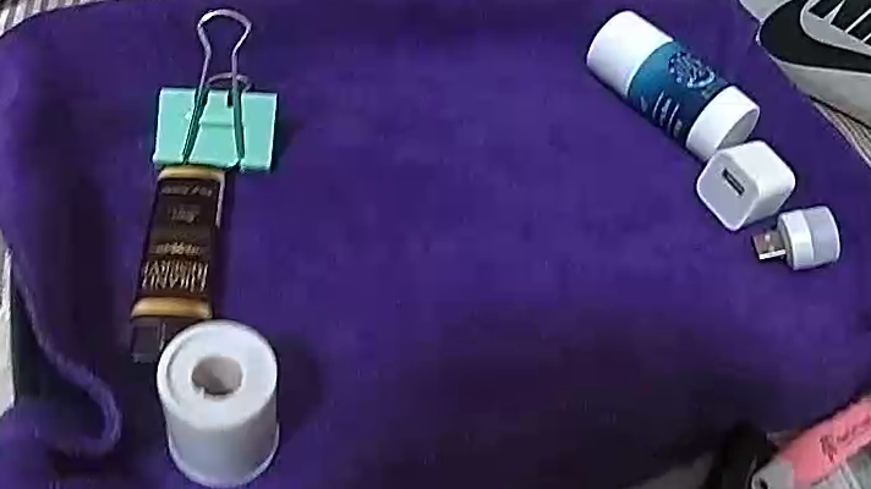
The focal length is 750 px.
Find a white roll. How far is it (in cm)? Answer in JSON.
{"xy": [214, 372], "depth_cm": 17.6}
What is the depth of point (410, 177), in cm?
26.3
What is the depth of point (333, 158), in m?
0.262
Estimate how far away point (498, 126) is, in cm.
29.1
